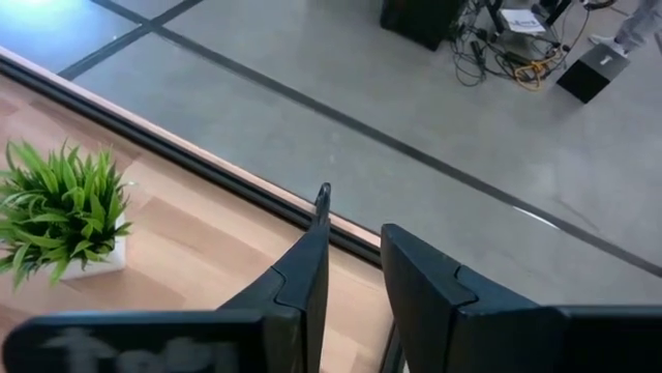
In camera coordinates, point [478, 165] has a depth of 2.00 m.
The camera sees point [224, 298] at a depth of 0.39 m.
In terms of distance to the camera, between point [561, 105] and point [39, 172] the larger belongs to point [561, 105].
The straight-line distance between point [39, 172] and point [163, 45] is 1.88 m.
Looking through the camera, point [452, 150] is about 2.01 m away.
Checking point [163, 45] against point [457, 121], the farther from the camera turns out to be point [457, 121].
